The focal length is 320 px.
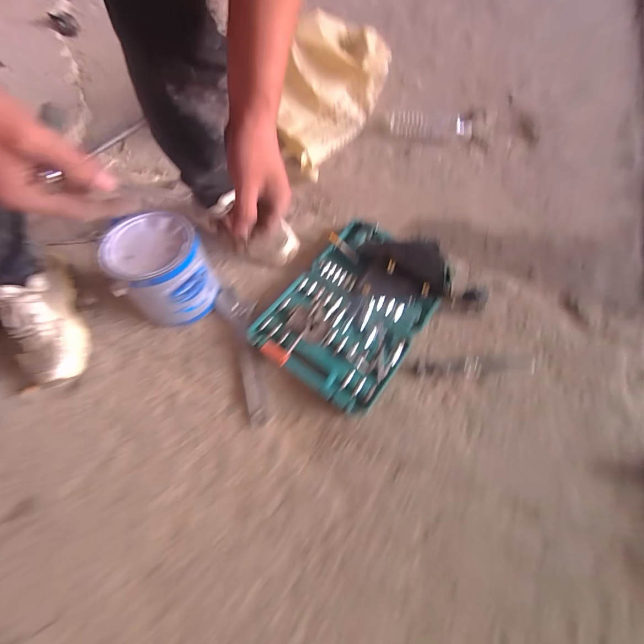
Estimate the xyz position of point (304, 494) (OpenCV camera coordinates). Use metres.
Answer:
(-0.029, 0.276, 0.512)

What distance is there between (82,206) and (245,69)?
0.195 metres

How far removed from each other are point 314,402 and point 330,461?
0.099 metres

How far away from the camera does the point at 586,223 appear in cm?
87.7

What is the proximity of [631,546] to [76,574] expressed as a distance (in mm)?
817

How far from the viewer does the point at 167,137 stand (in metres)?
0.535

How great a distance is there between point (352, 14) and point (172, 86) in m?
1.440

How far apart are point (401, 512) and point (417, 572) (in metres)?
0.076

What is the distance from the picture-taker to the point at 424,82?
1.059 m

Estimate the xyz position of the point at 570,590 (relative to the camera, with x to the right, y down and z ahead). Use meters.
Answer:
(0.352, 0.380, 0.452)

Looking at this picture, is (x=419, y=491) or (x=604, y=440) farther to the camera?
(x=604, y=440)

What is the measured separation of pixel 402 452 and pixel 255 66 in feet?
1.794

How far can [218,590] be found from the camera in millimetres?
451

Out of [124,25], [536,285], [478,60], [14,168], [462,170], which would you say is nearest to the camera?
[14,168]

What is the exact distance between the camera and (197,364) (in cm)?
60.4

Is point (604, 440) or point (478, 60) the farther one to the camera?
point (478, 60)

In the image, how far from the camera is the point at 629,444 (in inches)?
22.52

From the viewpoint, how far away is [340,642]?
428 millimetres

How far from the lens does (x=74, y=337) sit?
0.593 metres

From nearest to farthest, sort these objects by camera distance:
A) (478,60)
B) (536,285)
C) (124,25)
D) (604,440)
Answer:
1. (124,25)
2. (604,440)
3. (536,285)
4. (478,60)

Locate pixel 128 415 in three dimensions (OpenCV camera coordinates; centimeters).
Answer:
(-33.7, 16.3, 55.9)

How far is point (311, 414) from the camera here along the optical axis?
56.1 centimetres

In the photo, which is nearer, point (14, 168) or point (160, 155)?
point (14, 168)
